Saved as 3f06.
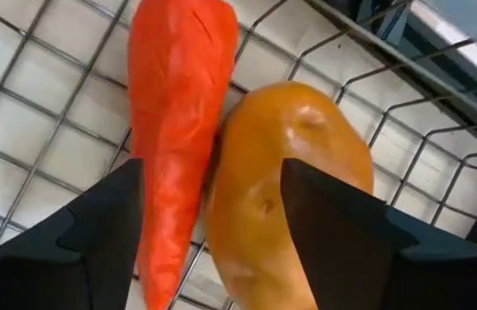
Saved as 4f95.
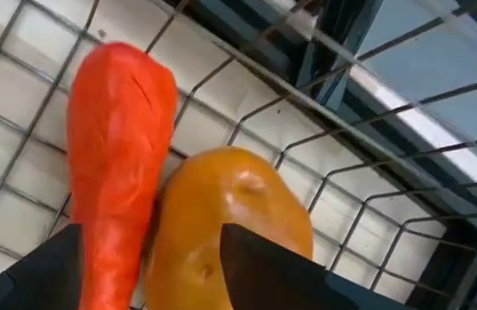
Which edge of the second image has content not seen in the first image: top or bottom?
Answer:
Top
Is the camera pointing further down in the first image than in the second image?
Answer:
Yes
